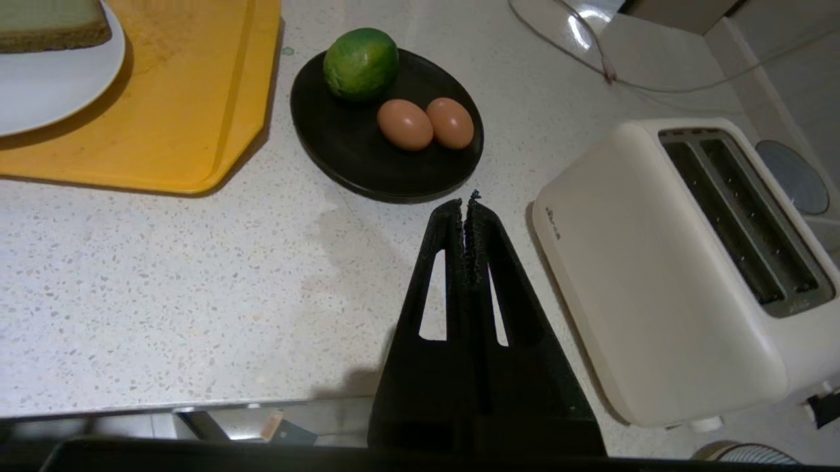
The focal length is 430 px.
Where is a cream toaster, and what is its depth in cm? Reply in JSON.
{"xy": [689, 262], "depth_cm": 28.7}
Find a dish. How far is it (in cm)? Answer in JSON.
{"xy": [354, 144], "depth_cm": 41.6}
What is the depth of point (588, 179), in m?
0.35
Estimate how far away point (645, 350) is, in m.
0.33
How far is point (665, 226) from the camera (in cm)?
29.8
